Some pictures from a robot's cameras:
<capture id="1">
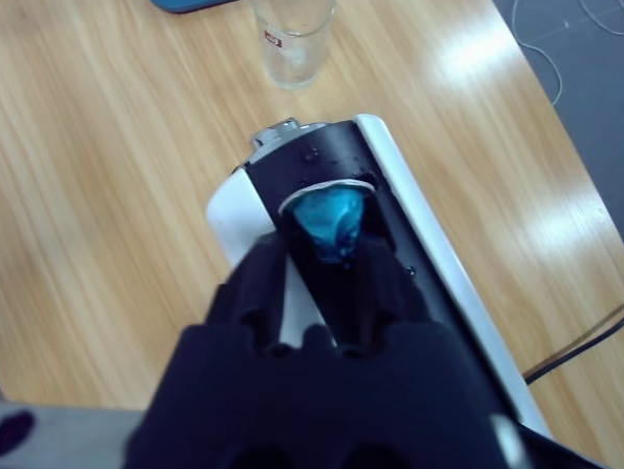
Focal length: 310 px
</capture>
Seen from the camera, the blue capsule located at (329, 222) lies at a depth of 10.7 centimeters.
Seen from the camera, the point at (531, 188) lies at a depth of 37.1 centimeters.
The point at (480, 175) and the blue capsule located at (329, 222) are 32.9 centimeters apart.
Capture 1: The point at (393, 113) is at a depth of 36.7 centimeters.
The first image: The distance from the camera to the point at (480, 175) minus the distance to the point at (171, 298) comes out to 5.1 centimeters.
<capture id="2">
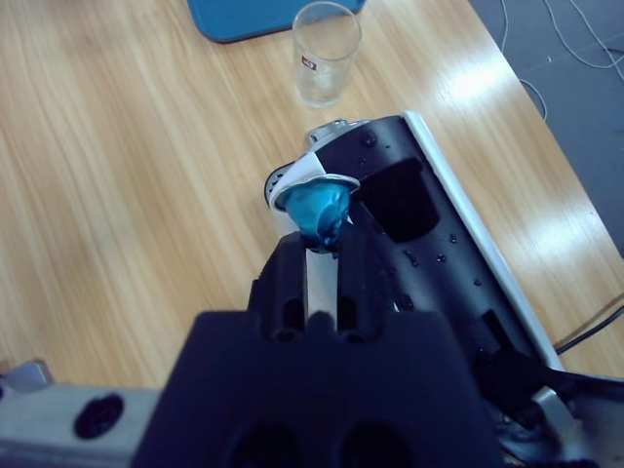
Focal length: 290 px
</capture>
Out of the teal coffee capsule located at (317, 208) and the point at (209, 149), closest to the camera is the teal coffee capsule located at (317, 208).
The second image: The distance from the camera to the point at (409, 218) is 13.4 centimeters.
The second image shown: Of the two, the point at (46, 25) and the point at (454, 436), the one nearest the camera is the point at (454, 436).
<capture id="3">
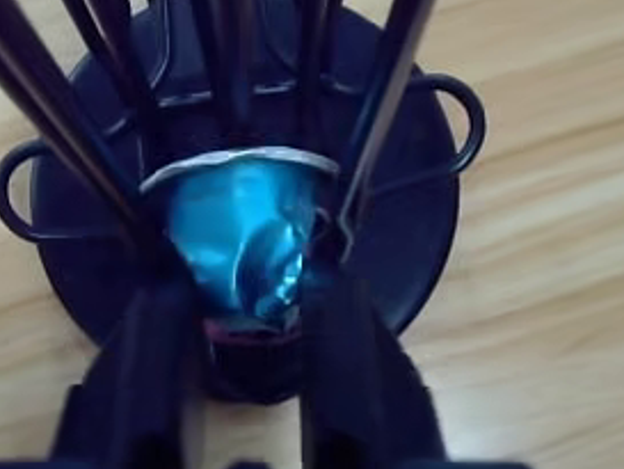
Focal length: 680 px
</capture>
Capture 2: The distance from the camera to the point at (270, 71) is 37.2 centimeters.
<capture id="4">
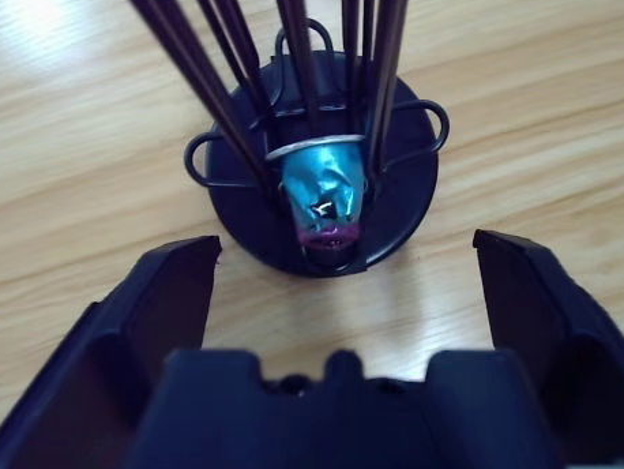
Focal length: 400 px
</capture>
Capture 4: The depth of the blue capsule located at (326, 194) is 14.2 centimeters.
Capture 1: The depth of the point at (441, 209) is 35.6 centimeters.
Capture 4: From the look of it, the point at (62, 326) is 19.9 centimeters from the camera.
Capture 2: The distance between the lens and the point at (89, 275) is 31.3 centimeters.
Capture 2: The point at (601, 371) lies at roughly 36.3 centimeters from the camera.
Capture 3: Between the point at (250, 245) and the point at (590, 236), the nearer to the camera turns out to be the point at (250, 245).
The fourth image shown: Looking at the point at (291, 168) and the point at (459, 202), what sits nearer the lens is the point at (291, 168).
